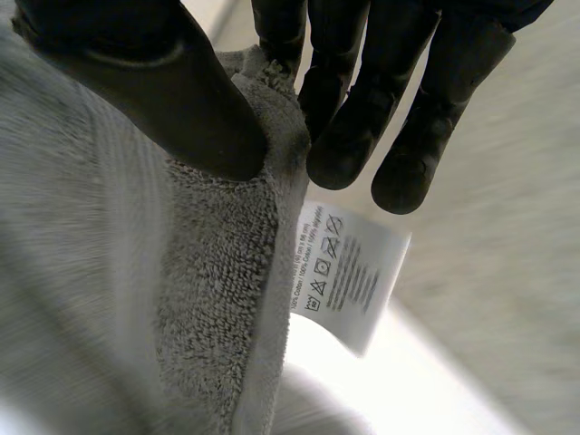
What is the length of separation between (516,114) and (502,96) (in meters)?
0.037

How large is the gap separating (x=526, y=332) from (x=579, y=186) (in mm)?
234

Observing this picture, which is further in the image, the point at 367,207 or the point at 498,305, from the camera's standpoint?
the point at 367,207

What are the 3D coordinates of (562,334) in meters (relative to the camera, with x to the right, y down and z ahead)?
(0.410, 0.179, 0.526)

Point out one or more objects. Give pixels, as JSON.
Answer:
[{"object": "white care label", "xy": [348, 272]}]

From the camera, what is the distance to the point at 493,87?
0.576 meters

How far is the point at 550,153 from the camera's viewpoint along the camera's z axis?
1.761ft

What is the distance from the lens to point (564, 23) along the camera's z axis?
527mm

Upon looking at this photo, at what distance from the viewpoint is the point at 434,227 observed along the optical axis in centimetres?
62.6

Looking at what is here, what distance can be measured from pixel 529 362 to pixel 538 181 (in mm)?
281

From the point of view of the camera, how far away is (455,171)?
1.996 feet

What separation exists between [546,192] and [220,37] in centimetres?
79.4

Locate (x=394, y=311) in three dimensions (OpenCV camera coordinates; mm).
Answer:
(184, 165, 607)

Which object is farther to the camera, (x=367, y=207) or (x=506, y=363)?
(x=367, y=207)

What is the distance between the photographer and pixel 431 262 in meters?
0.628

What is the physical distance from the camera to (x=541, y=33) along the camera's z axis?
0.541 meters

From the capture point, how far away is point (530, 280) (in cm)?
54.9
